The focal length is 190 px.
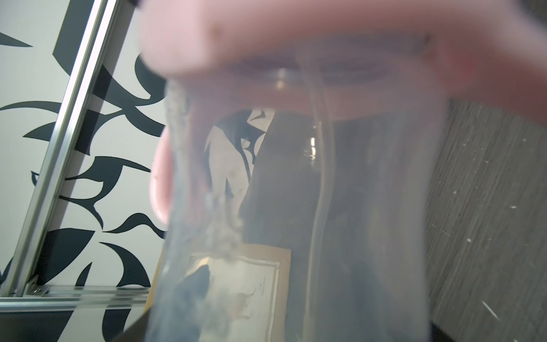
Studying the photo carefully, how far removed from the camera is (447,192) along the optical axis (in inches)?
6.64

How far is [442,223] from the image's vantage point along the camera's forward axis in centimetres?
16.5

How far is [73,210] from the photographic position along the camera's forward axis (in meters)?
0.437

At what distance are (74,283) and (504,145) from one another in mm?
806

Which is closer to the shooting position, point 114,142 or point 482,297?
point 482,297

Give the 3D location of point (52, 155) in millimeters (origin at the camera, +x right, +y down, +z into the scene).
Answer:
(-462, -17, 390)

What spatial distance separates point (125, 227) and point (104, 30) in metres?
0.422

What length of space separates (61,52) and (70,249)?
40.5 centimetres

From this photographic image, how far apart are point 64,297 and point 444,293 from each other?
0.750 metres

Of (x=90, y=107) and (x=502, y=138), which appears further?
(x=90, y=107)

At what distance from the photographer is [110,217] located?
1.553ft

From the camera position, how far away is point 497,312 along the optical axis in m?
0.128

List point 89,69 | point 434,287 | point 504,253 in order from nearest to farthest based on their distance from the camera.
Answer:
point 504,253, point 434,287, point 89,69

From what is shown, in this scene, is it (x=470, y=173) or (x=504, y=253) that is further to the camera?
(x=470, y=173)

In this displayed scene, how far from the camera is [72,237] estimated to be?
17.59 inches

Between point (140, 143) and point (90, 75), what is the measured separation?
15.3cm

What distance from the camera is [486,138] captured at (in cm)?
15.8

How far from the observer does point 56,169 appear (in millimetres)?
400

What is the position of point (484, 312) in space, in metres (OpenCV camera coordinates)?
(0.142, 0.096, 0.132)

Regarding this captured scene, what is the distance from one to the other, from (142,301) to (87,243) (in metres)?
0.216

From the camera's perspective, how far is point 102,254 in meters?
0.484

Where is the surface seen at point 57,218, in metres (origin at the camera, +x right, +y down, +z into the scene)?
(-0.496, 0.113, 0.426)

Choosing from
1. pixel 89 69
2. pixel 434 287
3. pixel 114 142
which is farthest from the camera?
pixel 114 142
